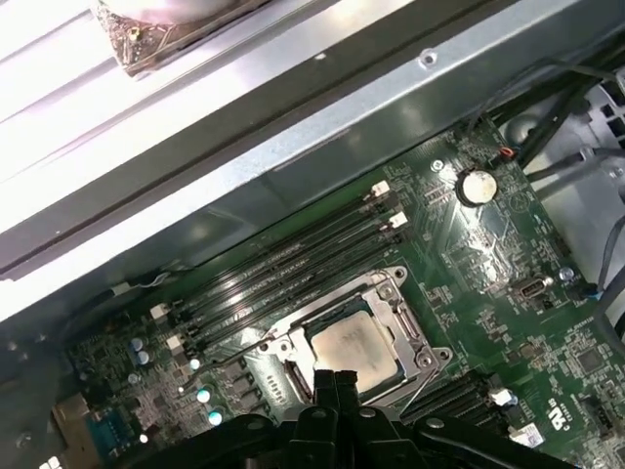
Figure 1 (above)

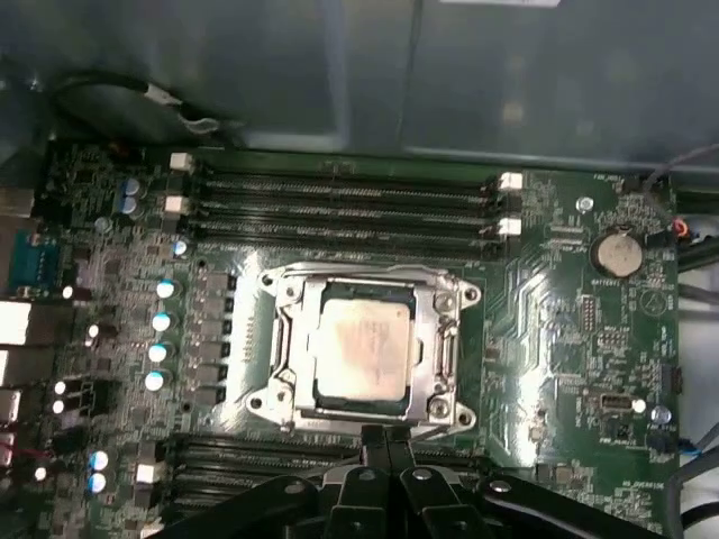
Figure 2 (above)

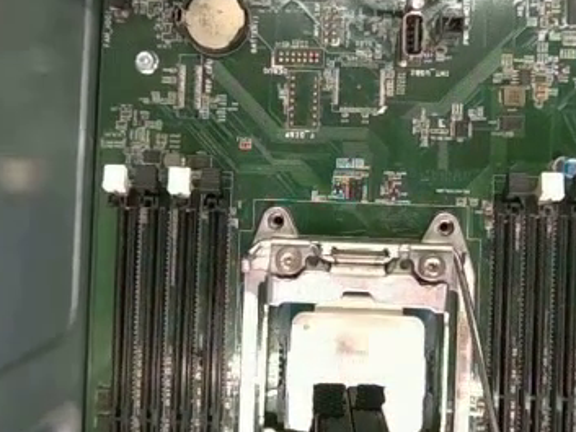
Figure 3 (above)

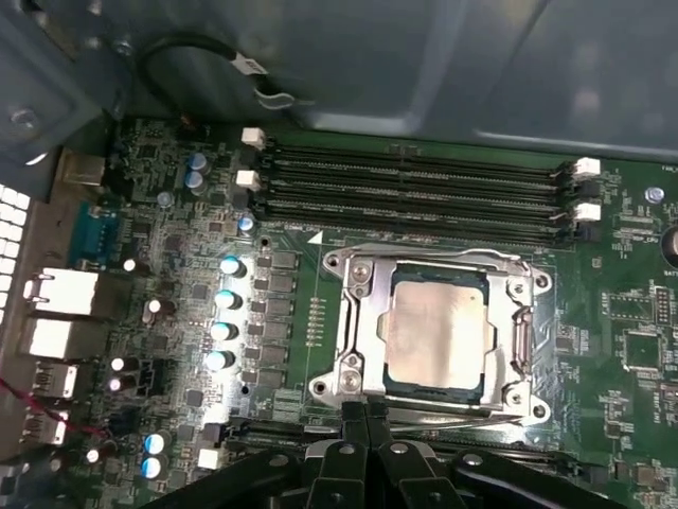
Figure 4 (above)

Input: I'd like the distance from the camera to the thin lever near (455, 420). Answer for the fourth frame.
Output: Somewhere near 177 mm.
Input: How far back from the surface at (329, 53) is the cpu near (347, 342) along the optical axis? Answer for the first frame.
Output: Something like 138 mm.
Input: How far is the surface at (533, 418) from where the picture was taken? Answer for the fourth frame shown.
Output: Roughly 177 mm from the viewpoint.
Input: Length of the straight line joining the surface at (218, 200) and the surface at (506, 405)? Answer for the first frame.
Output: It's about 207 mm.
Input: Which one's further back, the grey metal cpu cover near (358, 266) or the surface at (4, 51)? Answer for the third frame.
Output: The grey metal cpu cover near (358, 266) is the more distant one.
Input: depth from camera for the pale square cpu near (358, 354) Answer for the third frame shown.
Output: Its depth is about 210 mm.
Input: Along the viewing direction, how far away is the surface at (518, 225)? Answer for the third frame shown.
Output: Approximately 208 mm.
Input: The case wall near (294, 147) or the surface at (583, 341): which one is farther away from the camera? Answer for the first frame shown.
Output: I think the surface at (583, 341).
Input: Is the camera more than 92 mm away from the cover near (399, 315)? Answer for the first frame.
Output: Yes
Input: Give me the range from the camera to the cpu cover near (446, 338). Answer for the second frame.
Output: 197 mm, roughly.
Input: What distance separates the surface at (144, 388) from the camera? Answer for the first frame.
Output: 241 mm or so.
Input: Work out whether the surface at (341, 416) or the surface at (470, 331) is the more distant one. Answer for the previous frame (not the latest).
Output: The surface at (470, 331) is more distant.
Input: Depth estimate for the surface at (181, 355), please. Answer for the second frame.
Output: Roughly 204 mm.
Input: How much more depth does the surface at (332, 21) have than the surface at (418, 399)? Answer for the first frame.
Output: I'd say 38 mm.
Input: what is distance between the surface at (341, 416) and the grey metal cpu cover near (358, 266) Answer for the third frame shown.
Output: It comes to 74 mm.
